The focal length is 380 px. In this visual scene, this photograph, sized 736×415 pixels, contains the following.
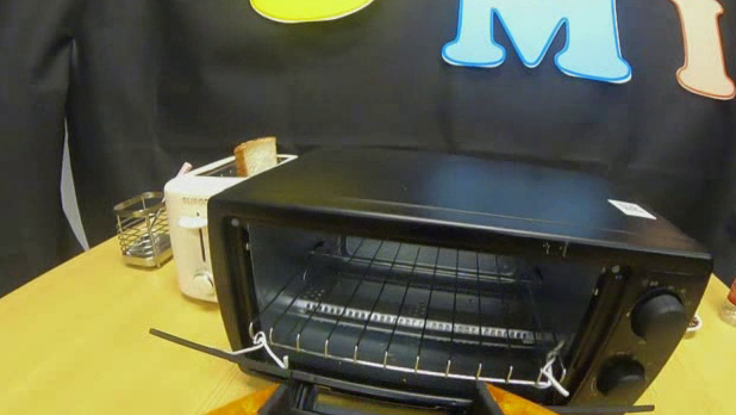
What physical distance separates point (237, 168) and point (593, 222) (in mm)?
392

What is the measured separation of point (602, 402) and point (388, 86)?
0.60 metres

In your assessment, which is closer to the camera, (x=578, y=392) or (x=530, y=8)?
(x=578, y=392)

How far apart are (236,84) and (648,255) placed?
718 mm

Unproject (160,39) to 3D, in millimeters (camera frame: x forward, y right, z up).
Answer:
(671, -459, 429)

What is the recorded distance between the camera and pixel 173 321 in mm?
372

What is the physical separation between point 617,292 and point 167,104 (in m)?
0.84

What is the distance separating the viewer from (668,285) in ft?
0.55

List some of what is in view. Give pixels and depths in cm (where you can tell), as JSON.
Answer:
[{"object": "round wooden table", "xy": [35, 371]}, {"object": "black toaster oven", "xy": [451, 276]}, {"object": "white pop-up toaster", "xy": [198, 234], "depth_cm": 38.2}]

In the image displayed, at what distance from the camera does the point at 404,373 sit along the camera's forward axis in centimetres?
25.9

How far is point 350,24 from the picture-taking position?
2.017ft

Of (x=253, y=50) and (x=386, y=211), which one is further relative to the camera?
(x=253, y=50)

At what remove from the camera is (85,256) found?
1.709ft

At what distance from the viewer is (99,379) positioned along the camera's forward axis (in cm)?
25.4

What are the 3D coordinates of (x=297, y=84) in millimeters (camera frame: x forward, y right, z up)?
(658, -130, 258)

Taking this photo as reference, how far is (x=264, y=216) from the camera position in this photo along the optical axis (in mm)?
216

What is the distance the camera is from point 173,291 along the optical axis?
438 mm

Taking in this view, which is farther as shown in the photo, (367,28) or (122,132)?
(122,132)
